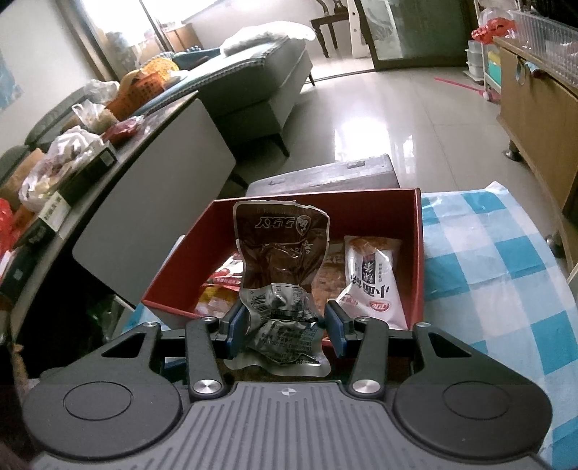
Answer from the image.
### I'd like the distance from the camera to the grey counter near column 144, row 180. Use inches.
20.9 inches.

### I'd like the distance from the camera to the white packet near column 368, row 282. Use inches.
9.6 inches.

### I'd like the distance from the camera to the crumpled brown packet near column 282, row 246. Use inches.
5.7 inches.

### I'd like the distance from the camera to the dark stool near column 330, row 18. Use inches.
68.3 inches.

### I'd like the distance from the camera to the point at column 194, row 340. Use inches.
3.1 inches.

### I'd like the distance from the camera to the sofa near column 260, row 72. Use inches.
28.1 inches.

